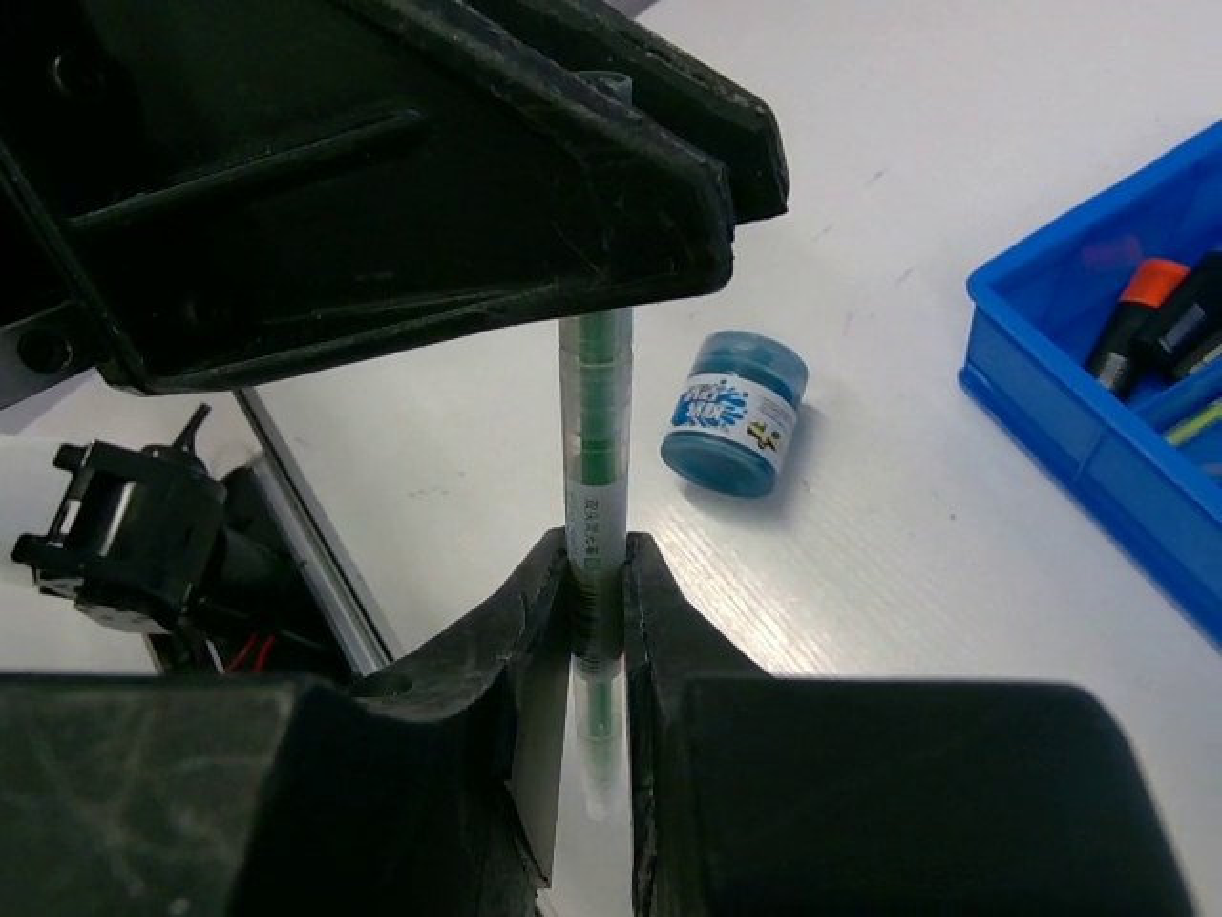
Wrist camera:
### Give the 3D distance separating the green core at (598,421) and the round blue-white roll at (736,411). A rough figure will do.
Looks like 28 cm.

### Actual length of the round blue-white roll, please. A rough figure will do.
I'd guess 9 cm.

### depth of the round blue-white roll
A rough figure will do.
I'd estimate 38 cm.

